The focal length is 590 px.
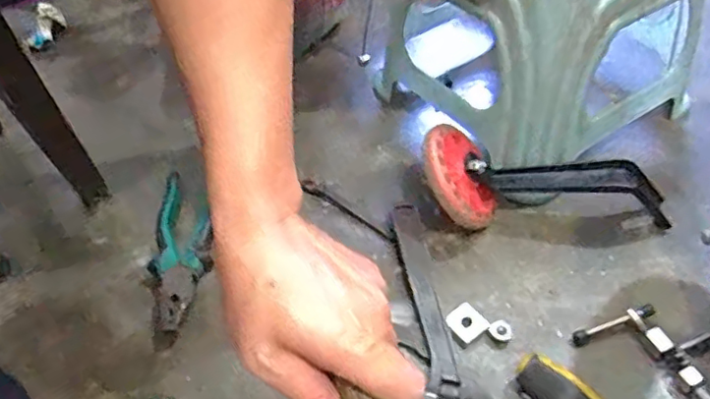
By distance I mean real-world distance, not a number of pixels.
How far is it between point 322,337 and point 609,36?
15.26 inches

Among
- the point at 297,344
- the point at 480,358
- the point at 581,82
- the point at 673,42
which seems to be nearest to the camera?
the point at 297,344

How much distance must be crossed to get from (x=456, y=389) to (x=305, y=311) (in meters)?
0.197

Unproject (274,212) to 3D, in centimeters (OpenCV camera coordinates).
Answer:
(-4.4, 0.7, 32.4)

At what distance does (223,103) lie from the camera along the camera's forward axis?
1.060 feet

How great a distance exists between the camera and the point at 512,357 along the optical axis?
0.472 metres

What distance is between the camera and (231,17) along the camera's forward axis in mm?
322

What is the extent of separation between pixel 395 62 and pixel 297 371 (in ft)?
1.500

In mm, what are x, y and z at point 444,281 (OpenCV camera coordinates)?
(80, 73, 523)

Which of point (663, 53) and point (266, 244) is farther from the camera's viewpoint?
point (663, 53)

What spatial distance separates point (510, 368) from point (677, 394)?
0.401 feet

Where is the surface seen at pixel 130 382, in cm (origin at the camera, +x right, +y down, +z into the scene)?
(-18.0, 14.7, 47.5)

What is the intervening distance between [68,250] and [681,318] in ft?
2.130

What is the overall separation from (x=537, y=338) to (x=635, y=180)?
0.591 feet

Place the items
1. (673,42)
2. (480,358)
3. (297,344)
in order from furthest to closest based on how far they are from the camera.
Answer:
(673,42) > (480,358) > (297,344)

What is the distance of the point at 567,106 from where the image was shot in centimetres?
53.6

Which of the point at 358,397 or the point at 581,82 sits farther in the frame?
the point at 581,82

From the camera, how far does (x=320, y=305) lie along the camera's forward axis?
301 millimetres

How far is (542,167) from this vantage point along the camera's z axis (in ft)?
1.874

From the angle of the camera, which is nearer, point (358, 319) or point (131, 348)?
point (358, 319)

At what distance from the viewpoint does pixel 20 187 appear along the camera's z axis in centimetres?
69.5

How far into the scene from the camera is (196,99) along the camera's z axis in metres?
0.330

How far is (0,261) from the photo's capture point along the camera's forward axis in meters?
0.556
